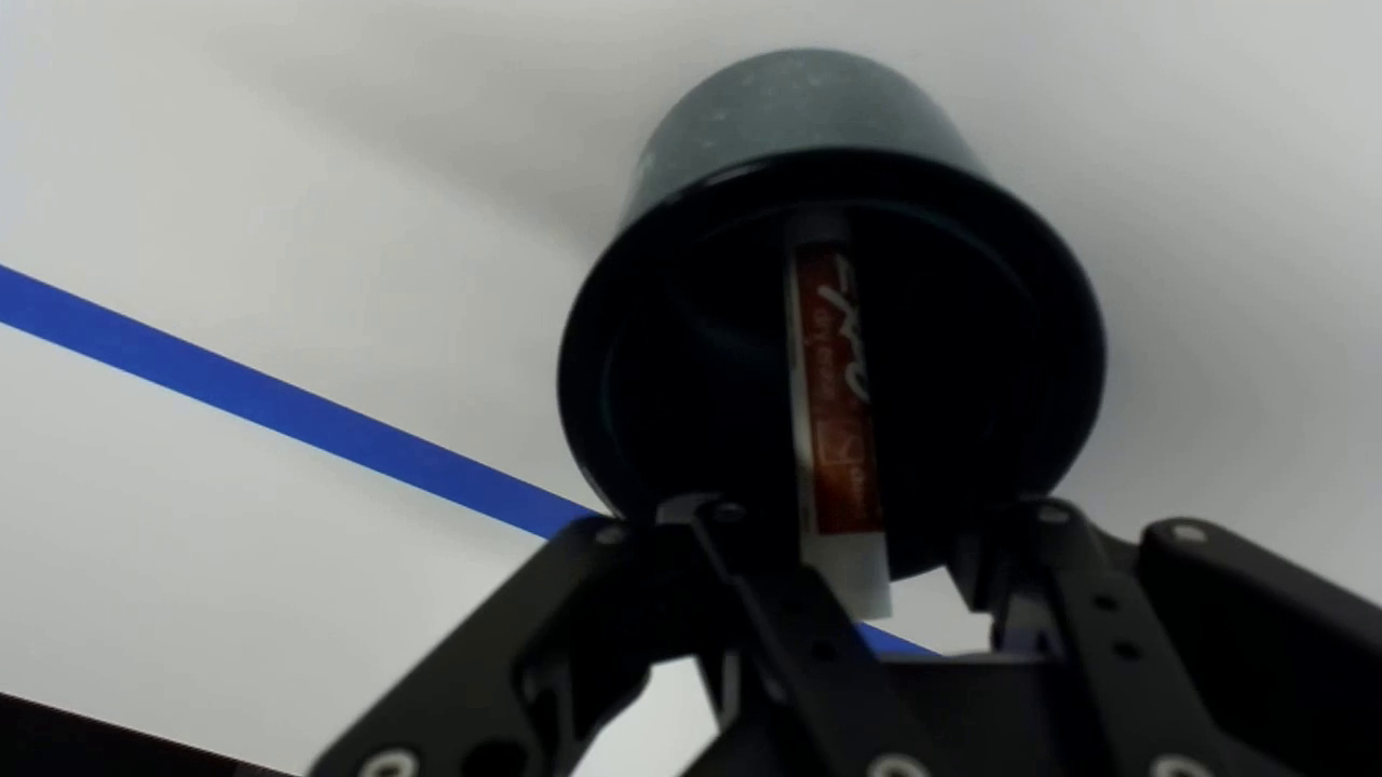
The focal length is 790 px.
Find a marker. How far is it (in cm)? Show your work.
Position in the image: (835, 410)
Edges: (792, 421), (873, 413)
Span in the image = sqrt((873 - 792)**2 + (421 - 413)**2) = 81 px
Physical span ~ 1.7 cm
Distance from the camera = focal length * physical span / span in the image = 790 * 1.7 / 81 = 16.6 cm
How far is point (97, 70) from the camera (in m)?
0.21
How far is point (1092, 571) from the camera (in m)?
0.10
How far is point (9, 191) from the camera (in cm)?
23.3
